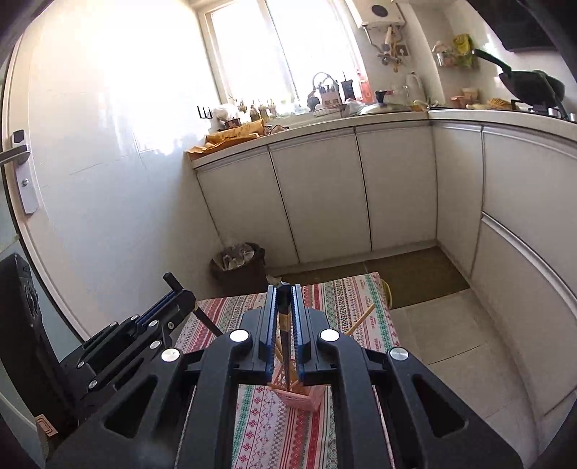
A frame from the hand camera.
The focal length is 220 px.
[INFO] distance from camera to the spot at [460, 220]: 74.9 centimetres
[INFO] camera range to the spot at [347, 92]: 118.9 centimetres
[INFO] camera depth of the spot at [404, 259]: 109.7 centimetres
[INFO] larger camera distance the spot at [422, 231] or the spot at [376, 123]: the spot at [422, 231]
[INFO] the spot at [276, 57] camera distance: 124.5 centimetres
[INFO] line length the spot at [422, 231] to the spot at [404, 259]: 18.8 centimetres
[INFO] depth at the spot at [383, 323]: 46.3 centimetres
